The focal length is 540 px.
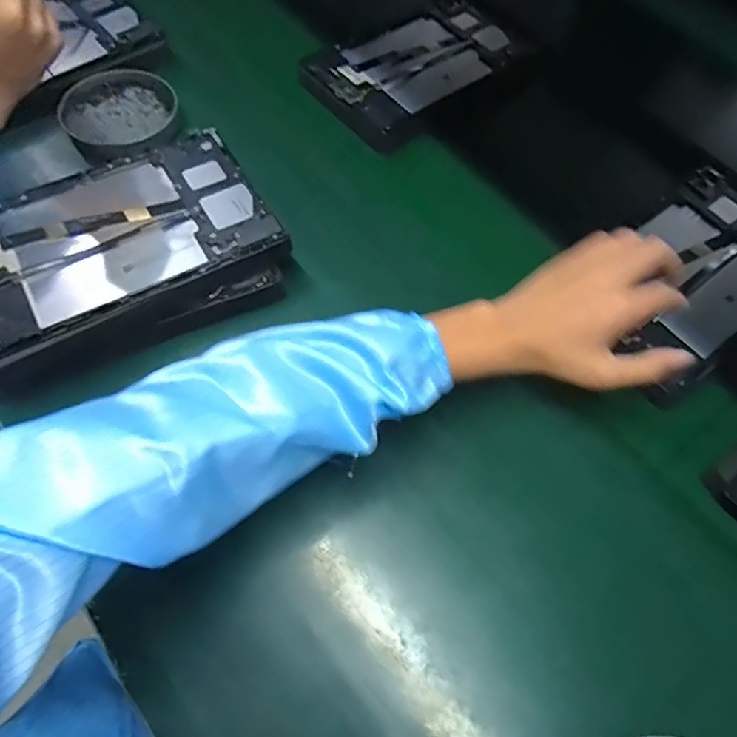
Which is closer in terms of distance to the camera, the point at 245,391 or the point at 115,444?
the point at 115,444

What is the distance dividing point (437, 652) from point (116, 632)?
215mm

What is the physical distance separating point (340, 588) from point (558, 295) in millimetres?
261

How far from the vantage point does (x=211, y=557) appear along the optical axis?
15.19 inches

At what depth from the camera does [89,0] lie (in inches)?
27.78

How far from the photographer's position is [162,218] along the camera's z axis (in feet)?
1.558

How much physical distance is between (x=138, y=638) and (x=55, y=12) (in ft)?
2.255

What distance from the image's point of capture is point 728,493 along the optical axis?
1.280ft

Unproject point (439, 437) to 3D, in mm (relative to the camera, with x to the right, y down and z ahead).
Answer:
(56, 55, 420)

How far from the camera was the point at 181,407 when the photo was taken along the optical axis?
28.8cm

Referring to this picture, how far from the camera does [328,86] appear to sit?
62.1 centimetres

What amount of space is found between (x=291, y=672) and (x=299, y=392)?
19.1 cm

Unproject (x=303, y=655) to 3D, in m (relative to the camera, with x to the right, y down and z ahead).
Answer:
(-0.043, 0.192, 0.356)

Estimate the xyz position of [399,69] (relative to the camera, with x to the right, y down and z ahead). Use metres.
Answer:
(0.036, -0.339, 0.638)

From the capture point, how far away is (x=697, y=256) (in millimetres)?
504

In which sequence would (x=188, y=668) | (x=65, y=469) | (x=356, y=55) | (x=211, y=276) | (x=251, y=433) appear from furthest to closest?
(x=356, y=55), (x=211, y=276), (x=188, y=668), (x=251, y=433), (x=65, y=469)

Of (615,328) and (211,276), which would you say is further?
(211,276)

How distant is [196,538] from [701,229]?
537 mm

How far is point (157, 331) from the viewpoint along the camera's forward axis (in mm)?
456

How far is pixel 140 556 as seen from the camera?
0.849 ft

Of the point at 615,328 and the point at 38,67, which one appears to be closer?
the point at 615,328

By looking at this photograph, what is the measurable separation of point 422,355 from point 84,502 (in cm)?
20.6

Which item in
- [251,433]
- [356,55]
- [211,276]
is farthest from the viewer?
[356,55]
